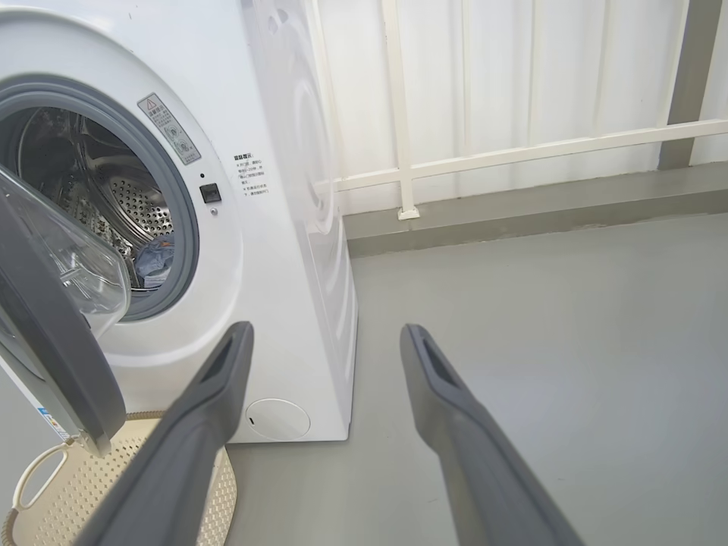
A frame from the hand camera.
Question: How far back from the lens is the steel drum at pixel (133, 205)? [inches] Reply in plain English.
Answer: The z-distance from the camera to the steel drum at pixel (133, 205) is 28.4 in.

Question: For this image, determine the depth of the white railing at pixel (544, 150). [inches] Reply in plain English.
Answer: The range from the camera to the white railing at pixel (544, 150) is 45.2 in.

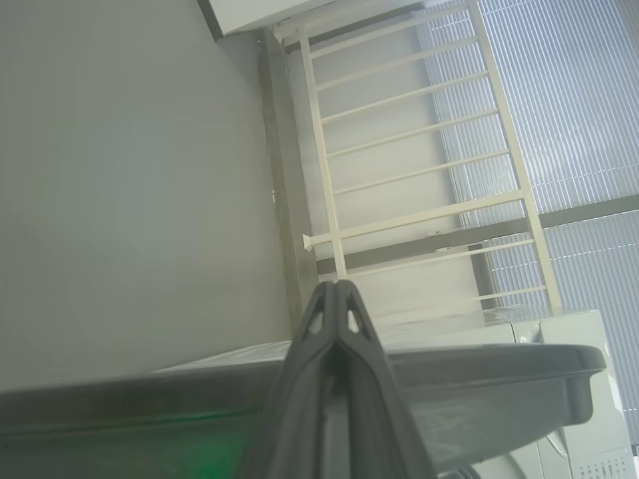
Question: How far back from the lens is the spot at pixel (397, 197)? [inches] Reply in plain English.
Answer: The z-distance from the camera to the spot at pixel (397, 197) is 50.2 in.

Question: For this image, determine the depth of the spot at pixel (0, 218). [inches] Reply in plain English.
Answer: The range from the camera to the spot at pixel (0, 218) is 18.8 in.

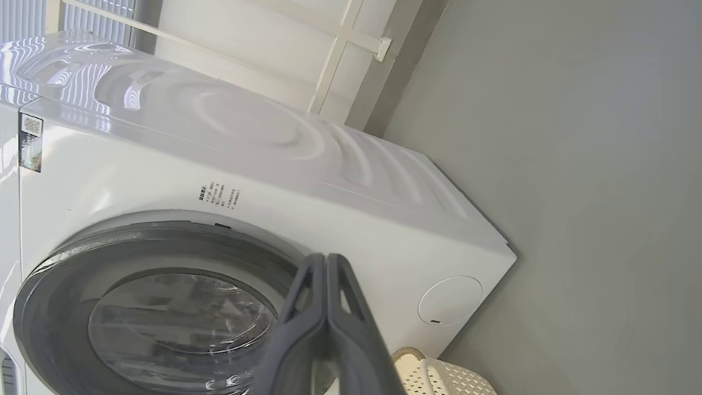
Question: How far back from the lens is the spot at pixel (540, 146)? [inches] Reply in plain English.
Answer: The z-distance from the camera to the spot at pixel (540, 146) is 24.5 in.

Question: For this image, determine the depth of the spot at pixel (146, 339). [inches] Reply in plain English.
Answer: The range from the camera to the spot at pixel (146, 339) is 21.8 in.

